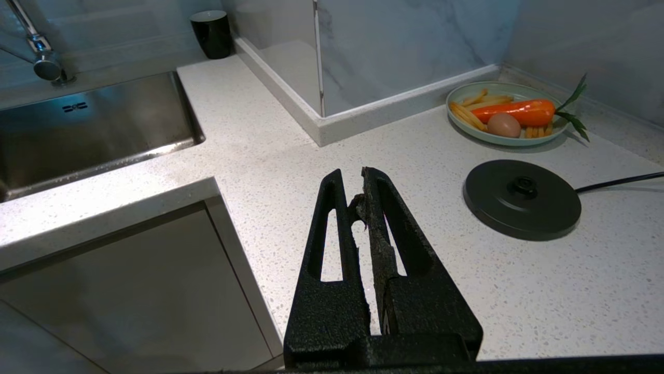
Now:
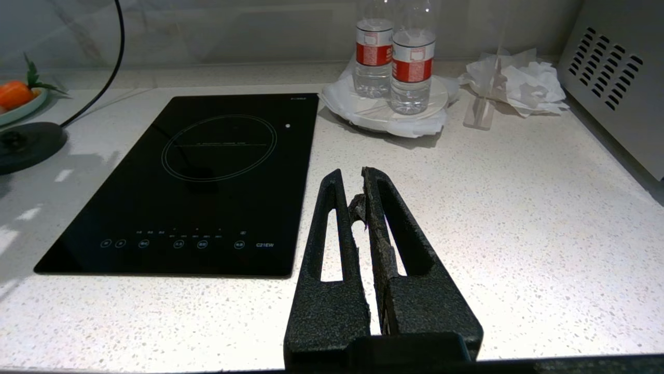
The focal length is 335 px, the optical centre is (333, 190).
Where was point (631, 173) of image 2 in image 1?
out of view
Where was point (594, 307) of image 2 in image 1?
out of view
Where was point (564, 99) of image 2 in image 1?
out of view
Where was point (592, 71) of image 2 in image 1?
out of view
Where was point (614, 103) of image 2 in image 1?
out of view
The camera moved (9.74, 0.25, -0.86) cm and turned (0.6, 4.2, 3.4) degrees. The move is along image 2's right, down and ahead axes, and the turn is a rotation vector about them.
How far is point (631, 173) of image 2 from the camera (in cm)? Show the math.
In image 1: out of view, so can't triangulate
Estimated depth ~ 47.7 cm
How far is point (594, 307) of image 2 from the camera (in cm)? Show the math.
In image 1: out of view, so can't triangulate
Estimated depth ~ 33.5 cm
